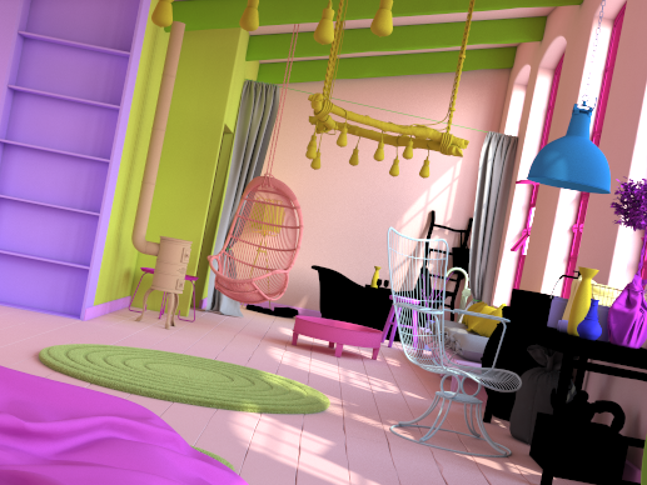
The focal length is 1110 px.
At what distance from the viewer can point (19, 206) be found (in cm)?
986

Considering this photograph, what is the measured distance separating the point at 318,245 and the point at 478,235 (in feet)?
8.70

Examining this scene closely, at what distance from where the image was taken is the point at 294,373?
8749mm

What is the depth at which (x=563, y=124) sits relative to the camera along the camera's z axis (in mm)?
10636

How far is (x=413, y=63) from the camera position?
1489 cm

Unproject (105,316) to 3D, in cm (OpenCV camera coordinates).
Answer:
(-201, 69, 1030)

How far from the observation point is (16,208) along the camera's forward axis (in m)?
9.86

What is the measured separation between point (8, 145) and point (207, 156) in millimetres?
2490

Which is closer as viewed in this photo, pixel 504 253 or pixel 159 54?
pixel 159 54

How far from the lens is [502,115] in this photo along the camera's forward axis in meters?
15.0

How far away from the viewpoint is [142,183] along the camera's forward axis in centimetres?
1040

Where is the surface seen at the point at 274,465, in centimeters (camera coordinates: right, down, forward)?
(-23, 104, 516)

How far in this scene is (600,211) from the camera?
28.0ft

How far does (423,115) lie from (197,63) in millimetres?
4229

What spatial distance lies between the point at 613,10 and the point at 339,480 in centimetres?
648

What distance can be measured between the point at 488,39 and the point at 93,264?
5672 mm

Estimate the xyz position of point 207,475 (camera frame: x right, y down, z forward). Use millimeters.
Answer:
(-359, 721, 3430)

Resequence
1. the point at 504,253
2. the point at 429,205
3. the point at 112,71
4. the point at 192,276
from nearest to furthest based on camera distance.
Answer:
the point at 112,71 → the point at 192,276 → the point at 504,253 → the point at 429,205

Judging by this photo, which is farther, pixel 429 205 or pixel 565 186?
pixel 429 205

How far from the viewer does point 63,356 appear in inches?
274

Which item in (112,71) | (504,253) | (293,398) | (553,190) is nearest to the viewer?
(293,398)

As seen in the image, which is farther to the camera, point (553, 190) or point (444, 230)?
point (444, 230)

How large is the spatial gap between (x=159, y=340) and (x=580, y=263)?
11.5 feet
